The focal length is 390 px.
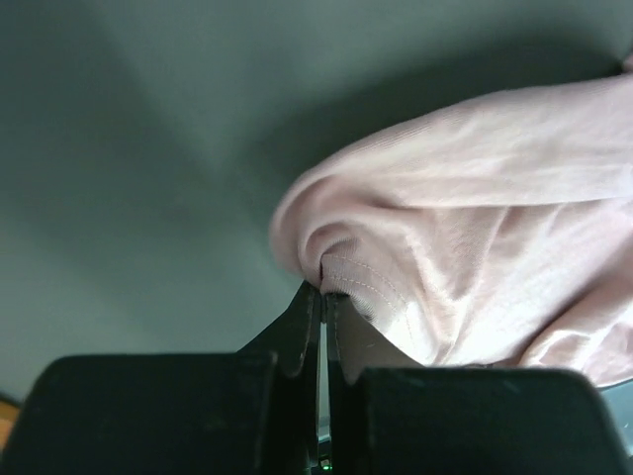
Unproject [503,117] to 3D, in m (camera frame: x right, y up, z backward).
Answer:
(0.068, 0.045, -0.144)

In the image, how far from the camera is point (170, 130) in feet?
0.417

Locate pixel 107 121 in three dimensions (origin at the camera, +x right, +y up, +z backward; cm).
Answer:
(-6.8, 3.7, -12.1)

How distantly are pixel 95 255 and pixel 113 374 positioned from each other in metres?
0.141

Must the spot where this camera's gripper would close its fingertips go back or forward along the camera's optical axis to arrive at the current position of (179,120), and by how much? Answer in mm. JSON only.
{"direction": "back", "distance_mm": 24}

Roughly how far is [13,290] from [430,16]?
18.9 cm

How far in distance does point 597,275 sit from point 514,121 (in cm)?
16.3

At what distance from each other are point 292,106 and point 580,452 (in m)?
0.123

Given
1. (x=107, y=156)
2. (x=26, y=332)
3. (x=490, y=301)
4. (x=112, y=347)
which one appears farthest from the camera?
(x=490, y=301)

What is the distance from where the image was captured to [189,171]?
0.139 m

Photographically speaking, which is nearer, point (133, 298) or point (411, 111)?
point (411, 111)

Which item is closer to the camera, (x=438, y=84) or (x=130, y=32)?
(x=130, y=32)

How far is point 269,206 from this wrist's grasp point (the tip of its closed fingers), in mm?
40

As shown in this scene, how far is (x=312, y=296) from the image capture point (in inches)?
4.71

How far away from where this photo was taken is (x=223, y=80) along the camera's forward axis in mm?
120

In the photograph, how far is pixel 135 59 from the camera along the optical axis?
111 millimetres

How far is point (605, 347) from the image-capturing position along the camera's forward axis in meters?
0.303

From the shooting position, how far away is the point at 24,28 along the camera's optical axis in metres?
0.100

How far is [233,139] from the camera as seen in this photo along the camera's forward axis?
13.5 centimetres

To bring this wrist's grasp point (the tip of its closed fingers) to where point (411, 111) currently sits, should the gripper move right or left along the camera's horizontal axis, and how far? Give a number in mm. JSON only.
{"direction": "right", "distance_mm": 33}

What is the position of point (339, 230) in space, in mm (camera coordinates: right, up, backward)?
(7, 3, -151)

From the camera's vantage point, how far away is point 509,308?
250 mm

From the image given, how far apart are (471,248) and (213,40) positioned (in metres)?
0.149

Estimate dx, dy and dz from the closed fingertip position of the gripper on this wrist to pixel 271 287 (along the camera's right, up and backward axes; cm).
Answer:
(-2.6, -0.5, -4.2)

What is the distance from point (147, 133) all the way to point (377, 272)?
0.092 metres

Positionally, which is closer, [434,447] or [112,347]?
[434,447]

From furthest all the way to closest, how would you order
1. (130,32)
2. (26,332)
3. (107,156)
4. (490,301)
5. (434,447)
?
(490,301)
(26,332)
(107,156)
(130,32)
(434,447)
